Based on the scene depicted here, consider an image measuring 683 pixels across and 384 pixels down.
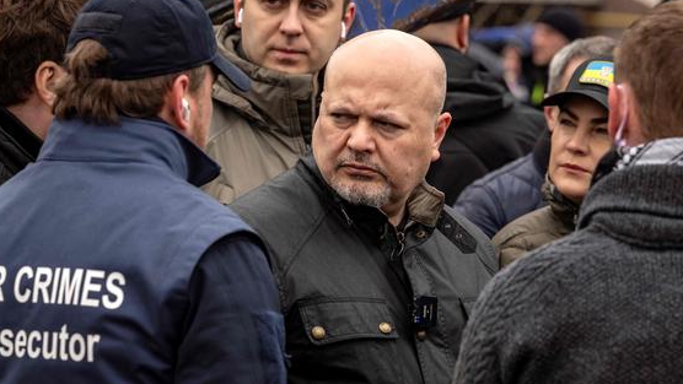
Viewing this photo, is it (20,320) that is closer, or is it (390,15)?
(20,320)

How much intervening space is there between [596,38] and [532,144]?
135 cm

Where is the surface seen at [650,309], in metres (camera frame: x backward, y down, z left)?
(-5.48, 0.22, -0.58)

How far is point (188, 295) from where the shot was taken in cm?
609

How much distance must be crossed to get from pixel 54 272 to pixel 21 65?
182cm

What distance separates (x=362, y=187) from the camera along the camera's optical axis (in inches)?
312

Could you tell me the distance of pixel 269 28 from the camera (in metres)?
9.81

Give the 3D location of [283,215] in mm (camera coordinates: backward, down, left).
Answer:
(-7703, 61, 153)

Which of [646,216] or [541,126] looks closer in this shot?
[646,216]

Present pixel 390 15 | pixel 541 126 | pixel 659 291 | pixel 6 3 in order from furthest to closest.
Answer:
pixel 541 126 → pixel 390 15 → pixel 6 3 → pixel 659 291

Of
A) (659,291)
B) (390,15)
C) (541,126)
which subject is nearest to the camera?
(659,291)

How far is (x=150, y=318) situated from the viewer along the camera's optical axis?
239 inches

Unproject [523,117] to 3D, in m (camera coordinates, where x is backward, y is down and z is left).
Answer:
(-13.80, -0.35, -0.86)

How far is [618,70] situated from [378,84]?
2.35 metres

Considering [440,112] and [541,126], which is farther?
[541,126]

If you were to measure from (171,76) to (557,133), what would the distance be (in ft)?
12.5

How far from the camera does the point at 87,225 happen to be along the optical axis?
6.29 metres

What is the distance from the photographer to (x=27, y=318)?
20.5 ft

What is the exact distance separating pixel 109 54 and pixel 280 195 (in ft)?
4.56

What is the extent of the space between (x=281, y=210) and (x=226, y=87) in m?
1.84

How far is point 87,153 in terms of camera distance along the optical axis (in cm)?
652

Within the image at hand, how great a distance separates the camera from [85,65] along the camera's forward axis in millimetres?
6532

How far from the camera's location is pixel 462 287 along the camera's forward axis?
8.14m
